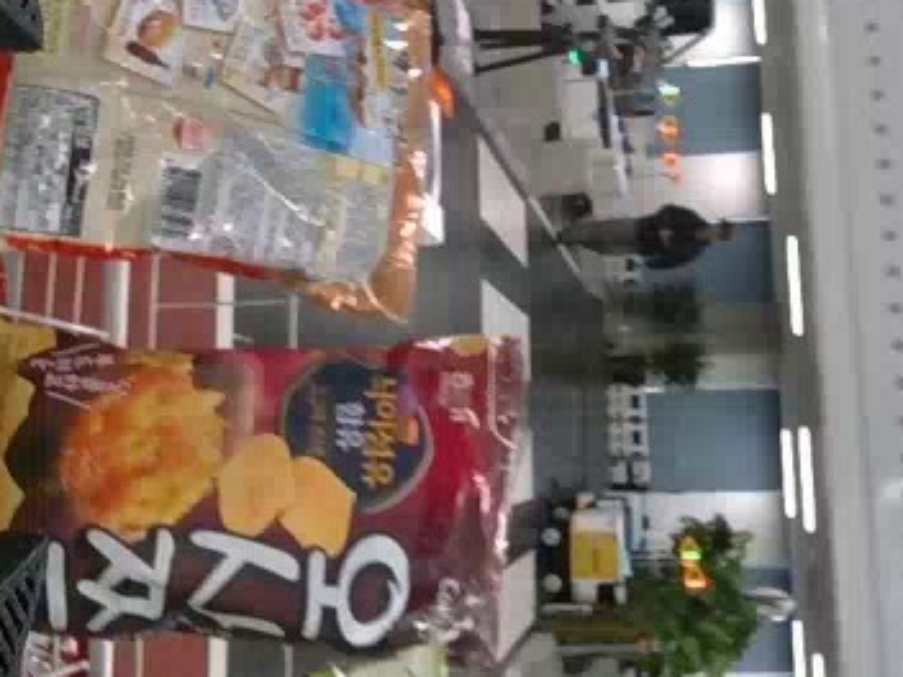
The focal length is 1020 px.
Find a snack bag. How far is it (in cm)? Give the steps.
Position in the image: (293, 496)
Opposite edges: (237, 633), (254, 351)
Apparent size = √((254 - 237)² + (633 - 351)²) = 283 px
True size ≈ 11.7 cm
Depth = focal length · true size / apparent size = 1020 · 11.7 / 283 = 42.2 cm
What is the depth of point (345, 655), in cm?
43.9
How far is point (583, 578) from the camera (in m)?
6.763
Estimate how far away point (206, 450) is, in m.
0.412
